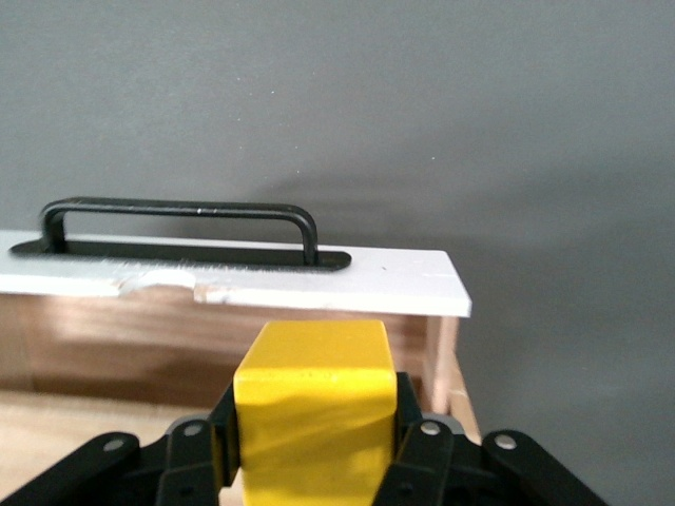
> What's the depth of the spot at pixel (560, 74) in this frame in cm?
32.8
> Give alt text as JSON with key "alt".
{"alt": "A black gripper holding a yellow block near a wooden drawer with a white edge and a black handle."}
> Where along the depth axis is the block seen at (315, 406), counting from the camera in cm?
12.2
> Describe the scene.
A robot gripper with black fingers holds a yellow block in front of an open wooden drawer or box. The wooden piece has a white-painted front edge with a black handle attached to it. The background is a plain grey surface.
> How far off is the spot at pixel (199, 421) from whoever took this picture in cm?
12.1
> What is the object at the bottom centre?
It is a yellow block held between the gripper's black fingers.
